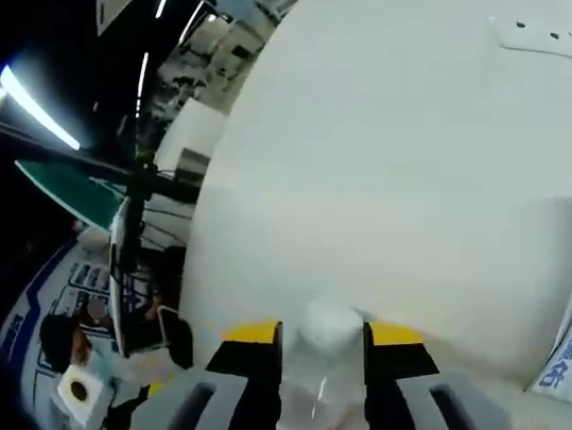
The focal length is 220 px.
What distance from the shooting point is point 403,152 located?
4.94 inches

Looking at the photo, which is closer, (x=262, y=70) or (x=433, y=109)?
(x=433, y=109)

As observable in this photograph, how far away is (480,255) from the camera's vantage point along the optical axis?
0.256 feet

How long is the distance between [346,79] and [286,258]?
0.587 feet

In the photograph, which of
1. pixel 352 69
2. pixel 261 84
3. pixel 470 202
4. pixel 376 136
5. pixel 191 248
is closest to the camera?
pixel 470 202

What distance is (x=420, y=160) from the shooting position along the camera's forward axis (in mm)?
115

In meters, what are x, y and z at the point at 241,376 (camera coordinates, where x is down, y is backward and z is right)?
(0.053, -0.059, -0.017)

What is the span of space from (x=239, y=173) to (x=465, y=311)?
0.287 m

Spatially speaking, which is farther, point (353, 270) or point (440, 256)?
point (353, 270)

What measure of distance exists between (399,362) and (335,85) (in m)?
0.228

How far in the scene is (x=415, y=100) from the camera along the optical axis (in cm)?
12.5

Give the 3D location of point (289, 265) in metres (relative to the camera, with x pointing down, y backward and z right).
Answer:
(0.042, -0.181, 0.002)

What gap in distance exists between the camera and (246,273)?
22.7cm

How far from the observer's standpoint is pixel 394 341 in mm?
76

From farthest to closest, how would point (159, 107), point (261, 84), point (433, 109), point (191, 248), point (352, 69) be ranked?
point (159, 107)
point (191, 248)
point (261, 84)
point (352, 69)
point (433, 109)

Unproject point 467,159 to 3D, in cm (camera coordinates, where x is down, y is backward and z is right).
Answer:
(-3.2, -9.2, 9.9)

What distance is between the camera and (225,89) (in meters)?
3.793

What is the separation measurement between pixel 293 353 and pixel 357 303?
2.89 inches

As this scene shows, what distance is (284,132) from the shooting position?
23.8 cm

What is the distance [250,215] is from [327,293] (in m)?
0.132

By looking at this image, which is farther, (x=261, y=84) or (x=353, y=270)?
(x=261, y=84)

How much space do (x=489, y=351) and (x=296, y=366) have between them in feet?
0.455

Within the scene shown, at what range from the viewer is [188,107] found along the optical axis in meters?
1.481
